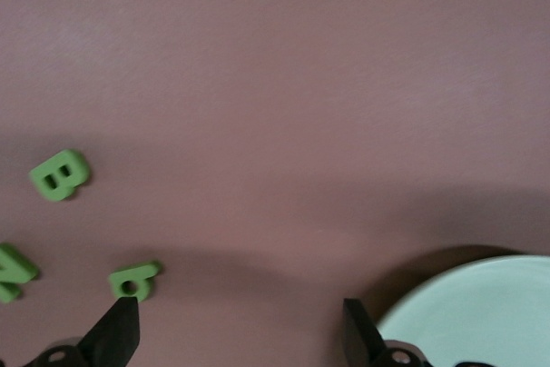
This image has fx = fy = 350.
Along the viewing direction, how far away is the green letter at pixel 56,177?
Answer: 21.7 cm.
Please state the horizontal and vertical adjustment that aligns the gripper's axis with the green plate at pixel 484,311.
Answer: 15.7 cm to the right; 2.6 cm down.
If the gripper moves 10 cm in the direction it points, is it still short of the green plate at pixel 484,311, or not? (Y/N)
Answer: N.
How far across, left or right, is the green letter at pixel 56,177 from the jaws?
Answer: 11.7 cm to the left.
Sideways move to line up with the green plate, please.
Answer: 15.7 cm to the right.
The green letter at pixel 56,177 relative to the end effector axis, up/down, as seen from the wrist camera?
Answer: 6.2 cm up.
